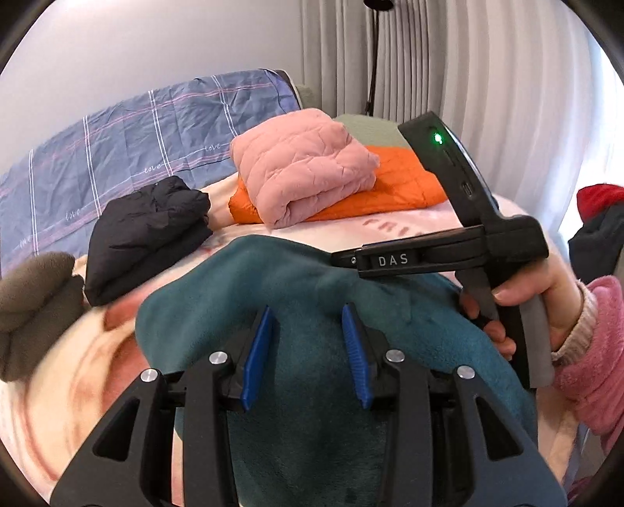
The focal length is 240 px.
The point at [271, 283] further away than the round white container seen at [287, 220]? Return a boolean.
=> I don't see the round white container anywhere in the frame.
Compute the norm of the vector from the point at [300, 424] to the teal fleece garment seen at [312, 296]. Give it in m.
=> 0.071 m
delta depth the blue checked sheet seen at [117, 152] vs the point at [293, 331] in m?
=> 0.494 m
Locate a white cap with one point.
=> No white cap in view, so I can't say.
